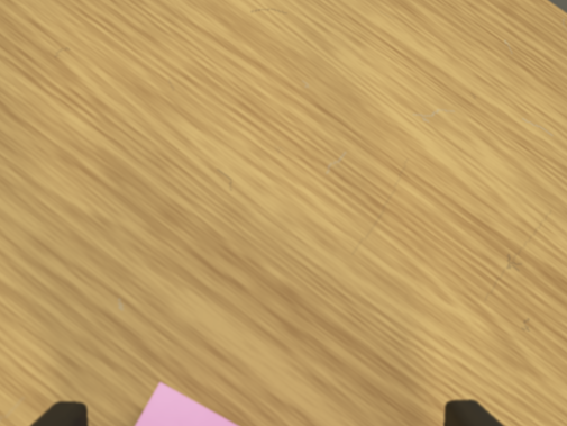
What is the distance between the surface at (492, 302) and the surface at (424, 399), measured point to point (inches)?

Around 1.7 in

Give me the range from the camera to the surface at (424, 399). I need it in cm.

Around 16.3 cm

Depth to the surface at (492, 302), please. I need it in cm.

Around 18.4 cm

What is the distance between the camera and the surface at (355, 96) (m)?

Around 0.206 m

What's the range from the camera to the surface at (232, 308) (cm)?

Around 15.8 cm

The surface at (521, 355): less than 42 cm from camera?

Yes

